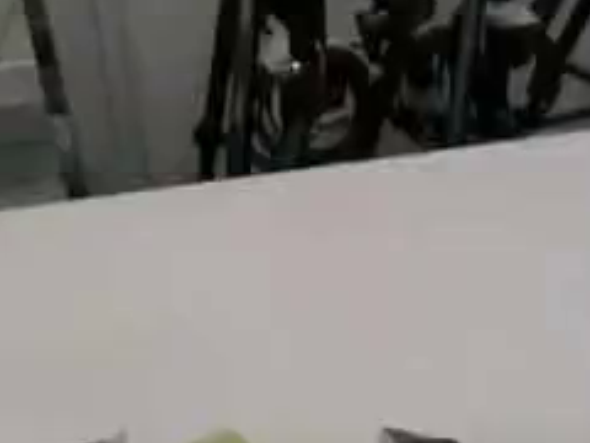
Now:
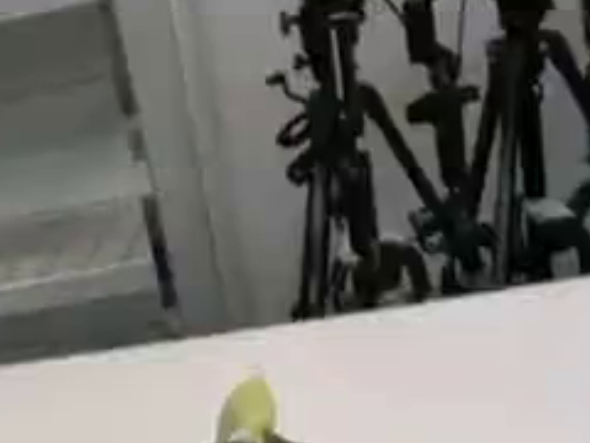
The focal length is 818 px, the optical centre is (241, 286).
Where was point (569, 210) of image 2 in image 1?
[533, 16]
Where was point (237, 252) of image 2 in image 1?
[127, 53]
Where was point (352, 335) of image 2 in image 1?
[382, 196]
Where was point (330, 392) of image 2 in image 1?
[377, 299]
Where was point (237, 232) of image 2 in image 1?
[127, 28]
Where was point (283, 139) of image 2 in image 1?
out of view
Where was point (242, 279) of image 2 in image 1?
[133, 87]
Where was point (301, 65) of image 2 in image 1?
out of view
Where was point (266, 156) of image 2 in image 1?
out of view
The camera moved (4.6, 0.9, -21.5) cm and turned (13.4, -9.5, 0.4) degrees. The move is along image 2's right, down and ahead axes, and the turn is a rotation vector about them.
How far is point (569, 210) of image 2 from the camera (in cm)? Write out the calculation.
Same point in image 1: (533, 16)
Lens distortion: small
With the camera's turn undone = (533, 16) rotated by (-13.4, 9.5, -0.4) degrees = (677, 202)
Parallax in x = 677 − 569 = 108 px
Pixels from centre = 677 − 241 = 436 px
Depth = (focal length × move right − pixels from centre × move ahead) / parallax = (818 × 4.6 − 436 × (-21.5)) / 108 = (3762.8 − (-9374)) / 108 = 13136.8 / 108 = 121.6 cm
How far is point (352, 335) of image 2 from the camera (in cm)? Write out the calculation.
Same point in image 1: (382, 196)
Lens distortion: small
With the camera's turn undone = (382, 196) rotated by (-13.4, 9.5, -0.4) degrees = (528, 387)
Parallax in x = 528 − 352 = 176 px
Pixels from centre = 528 − 241 = 287 px
Depth = (focal length × move right − pixels from centre × move ahead) / parallax = (818 × 4.6 − 287 × (-21.5)) / 176 = (3762.8 − (-6170.5)) / 176 = 9933.3 / 176 = 56.4 cm
